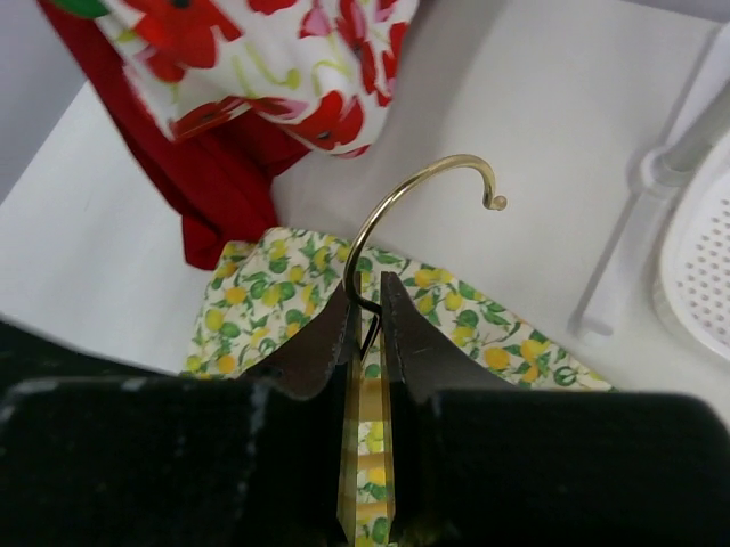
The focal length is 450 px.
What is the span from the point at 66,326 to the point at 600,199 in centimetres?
63.8

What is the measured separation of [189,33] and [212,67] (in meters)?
0.019

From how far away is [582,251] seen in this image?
1.533 ft

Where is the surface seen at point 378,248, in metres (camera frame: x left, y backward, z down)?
(-0.015, -0.500, -0.004)

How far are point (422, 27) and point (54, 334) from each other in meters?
0.608

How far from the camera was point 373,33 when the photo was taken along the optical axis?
1.011 ft

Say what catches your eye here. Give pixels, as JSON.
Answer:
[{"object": "brass hook", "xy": [400, 190]}]

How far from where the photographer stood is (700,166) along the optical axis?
1.278 feet

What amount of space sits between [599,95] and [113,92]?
505 mm

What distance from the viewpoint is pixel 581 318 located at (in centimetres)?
44.1

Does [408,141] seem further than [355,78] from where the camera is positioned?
Yes

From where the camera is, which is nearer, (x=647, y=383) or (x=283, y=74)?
(x=283, y=74)

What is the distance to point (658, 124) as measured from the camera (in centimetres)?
50.4

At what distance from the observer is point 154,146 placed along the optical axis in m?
0.405

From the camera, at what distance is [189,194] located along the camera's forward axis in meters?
0.465

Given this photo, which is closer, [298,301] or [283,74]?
[283,74]

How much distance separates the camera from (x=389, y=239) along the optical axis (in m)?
0.508

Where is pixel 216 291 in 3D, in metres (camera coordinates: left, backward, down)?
(0.156, -0.477, 0.042)
